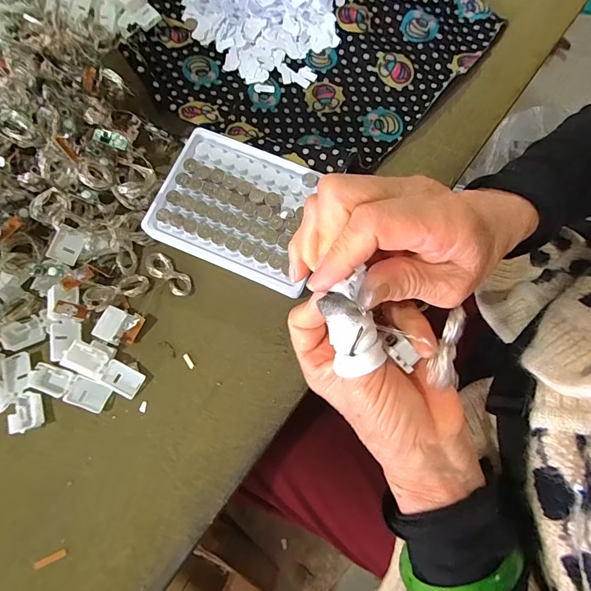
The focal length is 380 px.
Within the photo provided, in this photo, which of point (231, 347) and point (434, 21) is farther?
point (434, 21)

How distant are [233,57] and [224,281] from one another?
0.202m

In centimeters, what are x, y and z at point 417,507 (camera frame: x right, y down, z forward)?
(6.9, 12.1, 21.4)

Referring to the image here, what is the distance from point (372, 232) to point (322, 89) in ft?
0.719

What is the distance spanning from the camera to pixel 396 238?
17.2cm

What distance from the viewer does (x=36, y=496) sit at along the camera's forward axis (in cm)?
27.3

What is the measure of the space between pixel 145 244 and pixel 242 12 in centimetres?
22.6

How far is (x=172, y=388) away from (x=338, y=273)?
0.169 metres

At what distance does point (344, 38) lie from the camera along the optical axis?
337mm

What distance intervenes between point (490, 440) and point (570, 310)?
10.9 cm

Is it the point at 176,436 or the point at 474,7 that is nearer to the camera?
the point at 176,436

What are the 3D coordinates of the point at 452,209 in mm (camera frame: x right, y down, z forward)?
(74, -40, 177)

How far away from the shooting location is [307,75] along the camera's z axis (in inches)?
13.07

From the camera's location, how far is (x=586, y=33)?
1.215 metres

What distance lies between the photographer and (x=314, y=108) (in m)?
0.325

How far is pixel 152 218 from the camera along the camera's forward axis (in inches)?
11.50

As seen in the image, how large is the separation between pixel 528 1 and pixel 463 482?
426 mm

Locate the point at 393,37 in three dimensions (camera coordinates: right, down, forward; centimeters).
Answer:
(8.7, -22.7, 33.6)

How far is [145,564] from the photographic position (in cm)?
25.8

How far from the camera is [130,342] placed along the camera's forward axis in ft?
0.947
